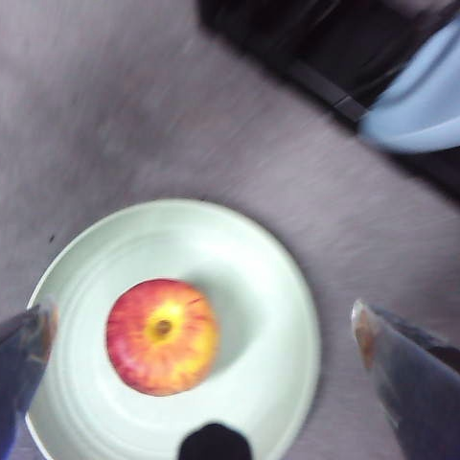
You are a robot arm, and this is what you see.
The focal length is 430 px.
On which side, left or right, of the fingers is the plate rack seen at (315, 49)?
right
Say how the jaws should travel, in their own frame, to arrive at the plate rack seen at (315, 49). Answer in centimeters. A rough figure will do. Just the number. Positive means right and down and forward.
(9, -8, 26)
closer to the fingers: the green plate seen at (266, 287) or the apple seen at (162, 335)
apple
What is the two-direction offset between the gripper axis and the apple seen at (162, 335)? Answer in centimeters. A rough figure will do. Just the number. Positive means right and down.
(-3, 7)
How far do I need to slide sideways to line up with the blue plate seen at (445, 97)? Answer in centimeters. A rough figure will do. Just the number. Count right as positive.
12
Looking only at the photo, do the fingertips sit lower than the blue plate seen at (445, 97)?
yes
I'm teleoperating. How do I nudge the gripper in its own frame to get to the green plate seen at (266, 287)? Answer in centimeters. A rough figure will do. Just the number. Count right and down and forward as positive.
(4, 8, 16)
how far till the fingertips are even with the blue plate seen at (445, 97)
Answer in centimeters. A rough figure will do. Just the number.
11
